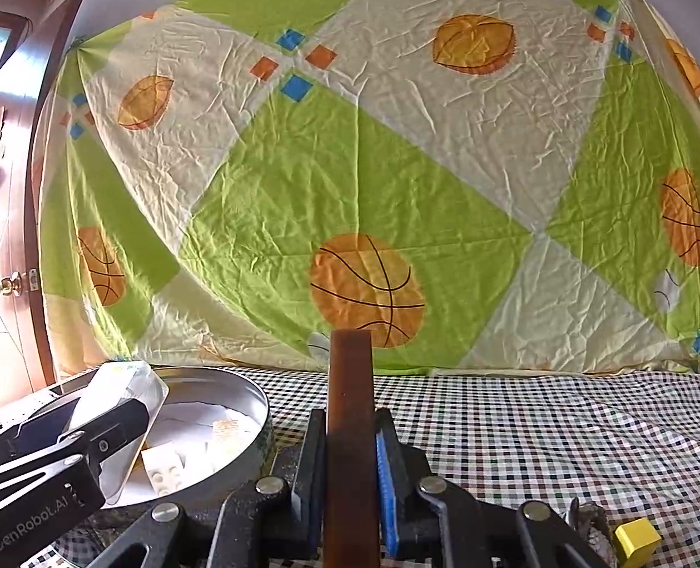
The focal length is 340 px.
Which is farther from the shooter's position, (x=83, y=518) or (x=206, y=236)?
(x=206, y=236)

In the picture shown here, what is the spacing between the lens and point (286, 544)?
0.056 metres

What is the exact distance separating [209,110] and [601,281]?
25.60 inches

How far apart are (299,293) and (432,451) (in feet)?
0.922

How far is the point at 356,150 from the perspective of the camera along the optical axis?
44.3cm

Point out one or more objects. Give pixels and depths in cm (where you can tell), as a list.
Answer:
- box (132, 387): 14.2 cm
- tin (254, 393)
- small yellow cube (636, 546)
- brown comb (351, 371): 11.8 cm

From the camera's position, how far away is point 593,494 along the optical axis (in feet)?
0.614

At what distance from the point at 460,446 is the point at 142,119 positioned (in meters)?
0.710

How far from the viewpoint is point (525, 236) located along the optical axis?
1.366ft

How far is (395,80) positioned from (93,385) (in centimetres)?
49.0

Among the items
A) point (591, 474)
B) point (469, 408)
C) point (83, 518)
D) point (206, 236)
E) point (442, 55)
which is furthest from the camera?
point (206, 236)

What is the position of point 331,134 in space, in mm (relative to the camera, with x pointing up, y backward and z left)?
(211, -446, 25)

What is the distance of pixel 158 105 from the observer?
0.486 metres

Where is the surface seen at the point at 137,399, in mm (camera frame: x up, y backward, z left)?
(-54, -138, 105)

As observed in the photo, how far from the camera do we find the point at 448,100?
0.414 metres

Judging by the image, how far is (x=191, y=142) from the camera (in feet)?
1.580

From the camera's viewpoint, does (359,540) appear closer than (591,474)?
Yes

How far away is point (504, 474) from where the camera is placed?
242 mm
